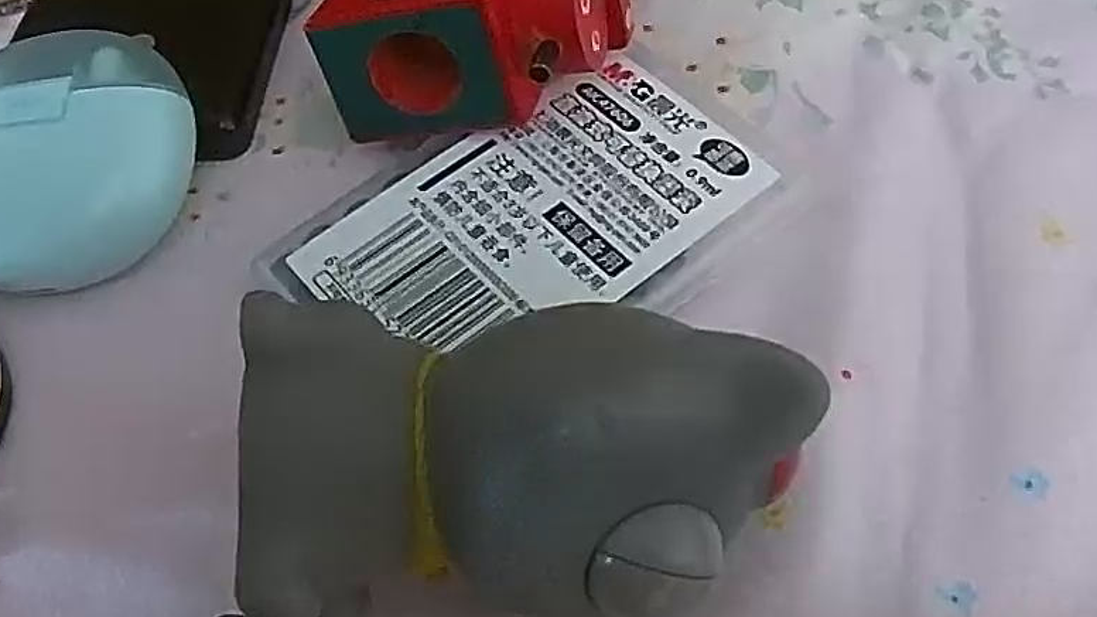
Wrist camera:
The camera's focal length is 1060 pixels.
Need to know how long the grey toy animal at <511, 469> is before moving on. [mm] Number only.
67
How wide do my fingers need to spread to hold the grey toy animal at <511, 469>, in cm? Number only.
3.7
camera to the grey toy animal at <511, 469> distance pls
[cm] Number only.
11.9
